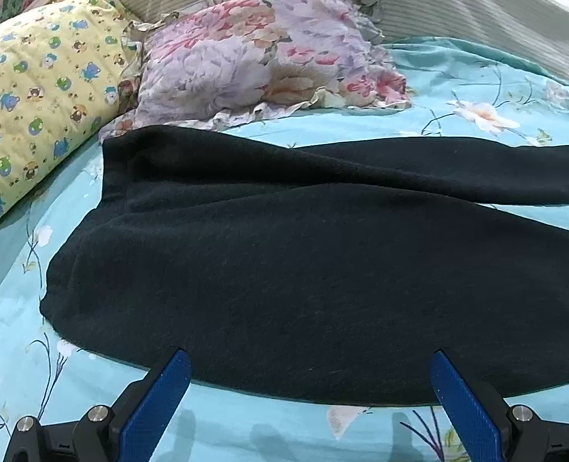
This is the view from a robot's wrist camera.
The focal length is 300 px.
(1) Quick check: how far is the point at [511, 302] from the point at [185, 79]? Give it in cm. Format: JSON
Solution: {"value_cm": 46.5}
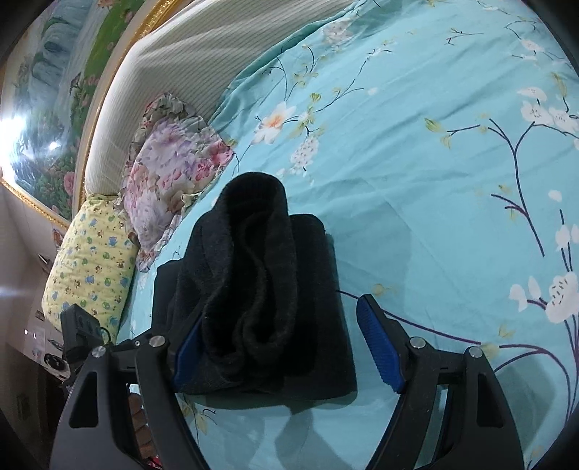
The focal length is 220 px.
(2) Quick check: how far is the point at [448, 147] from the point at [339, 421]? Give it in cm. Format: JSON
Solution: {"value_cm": 18.0}
